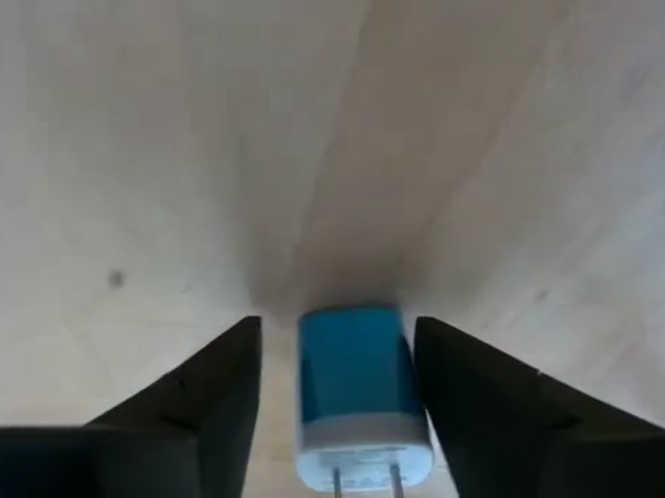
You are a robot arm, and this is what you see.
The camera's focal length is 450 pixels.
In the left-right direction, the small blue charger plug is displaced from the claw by 2 millimetres right.
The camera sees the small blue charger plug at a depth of 93 millimetres.
